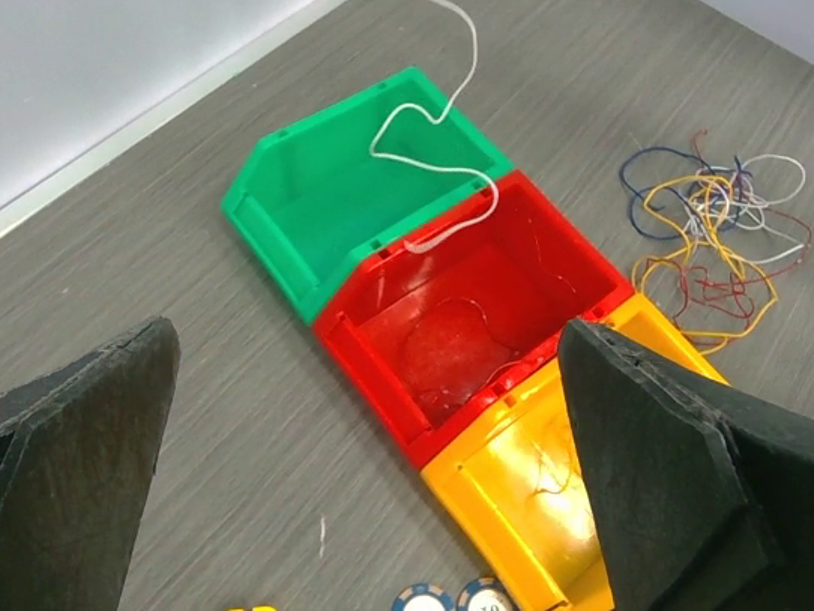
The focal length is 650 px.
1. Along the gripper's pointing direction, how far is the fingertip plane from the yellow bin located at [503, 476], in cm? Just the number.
8
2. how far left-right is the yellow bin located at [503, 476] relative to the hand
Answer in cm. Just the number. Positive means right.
8
